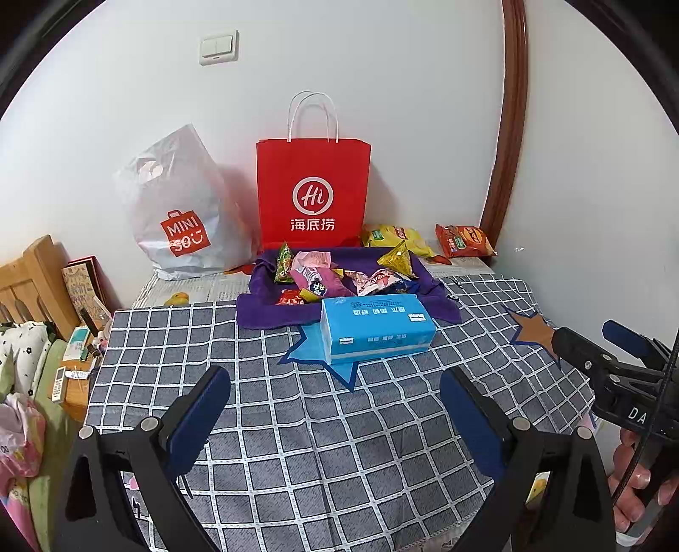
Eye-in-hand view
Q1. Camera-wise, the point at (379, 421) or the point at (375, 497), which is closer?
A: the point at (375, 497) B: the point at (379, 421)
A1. A

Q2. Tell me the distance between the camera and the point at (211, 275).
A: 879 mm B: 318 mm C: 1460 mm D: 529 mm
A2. D

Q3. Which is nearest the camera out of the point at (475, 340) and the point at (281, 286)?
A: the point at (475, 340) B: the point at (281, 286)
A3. A

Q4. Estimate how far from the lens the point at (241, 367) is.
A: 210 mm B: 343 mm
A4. B

